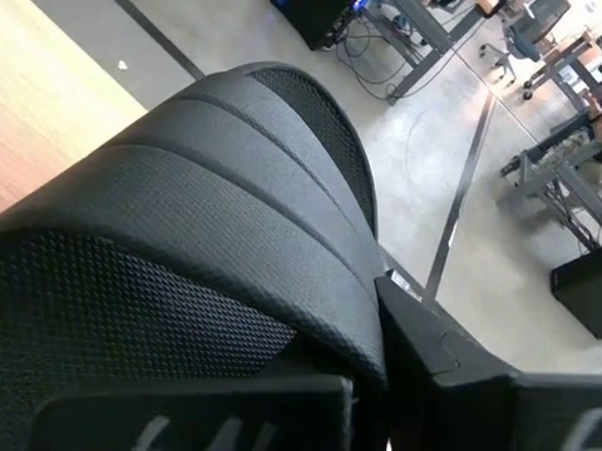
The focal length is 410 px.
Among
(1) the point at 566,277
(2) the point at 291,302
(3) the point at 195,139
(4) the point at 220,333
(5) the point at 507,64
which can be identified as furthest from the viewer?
(5) the point at 507,64

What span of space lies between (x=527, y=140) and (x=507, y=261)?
1.83m

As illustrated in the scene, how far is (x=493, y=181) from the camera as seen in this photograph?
3212mm

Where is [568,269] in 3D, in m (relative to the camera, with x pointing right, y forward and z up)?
(2.001, 2.886, -0.333)

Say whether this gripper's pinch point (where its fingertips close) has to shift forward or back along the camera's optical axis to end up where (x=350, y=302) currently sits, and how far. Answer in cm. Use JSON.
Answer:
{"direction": "back", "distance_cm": 2.9}

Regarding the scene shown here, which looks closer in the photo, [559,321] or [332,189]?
[332,189]

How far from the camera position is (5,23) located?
350 mm

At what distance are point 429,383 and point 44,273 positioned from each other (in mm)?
101

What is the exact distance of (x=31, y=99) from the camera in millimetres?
329

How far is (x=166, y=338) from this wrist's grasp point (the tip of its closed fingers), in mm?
66

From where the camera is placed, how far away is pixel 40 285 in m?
0.11

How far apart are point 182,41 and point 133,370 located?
7.074ft

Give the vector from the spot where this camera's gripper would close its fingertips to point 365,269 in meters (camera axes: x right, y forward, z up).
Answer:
(-0.003, -0.012, 0.008)

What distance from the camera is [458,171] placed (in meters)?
2.94

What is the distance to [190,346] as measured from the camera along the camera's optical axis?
131 mm

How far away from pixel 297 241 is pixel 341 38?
3142mm

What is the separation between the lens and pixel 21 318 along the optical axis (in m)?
0.11

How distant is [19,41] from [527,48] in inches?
196.75

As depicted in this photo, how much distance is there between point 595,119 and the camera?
104.81 inches

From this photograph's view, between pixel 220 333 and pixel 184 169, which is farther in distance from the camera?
pixel 220 333

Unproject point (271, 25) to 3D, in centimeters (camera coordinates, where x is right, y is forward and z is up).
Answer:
(-18.2, 259.2, 126.8)

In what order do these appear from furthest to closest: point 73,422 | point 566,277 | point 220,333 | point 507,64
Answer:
point 507,64
point 566,277
point 220,333
point 73,422

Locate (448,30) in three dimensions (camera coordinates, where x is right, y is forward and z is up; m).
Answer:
(1.046, 2.806, 1.383)

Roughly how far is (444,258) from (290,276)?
2.33 m

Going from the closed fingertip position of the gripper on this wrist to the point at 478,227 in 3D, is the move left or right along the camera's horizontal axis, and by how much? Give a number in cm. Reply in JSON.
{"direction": "right", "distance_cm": 117.6}

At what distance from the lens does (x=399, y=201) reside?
2.27 m

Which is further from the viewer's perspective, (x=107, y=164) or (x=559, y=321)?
(x=559, y=321)
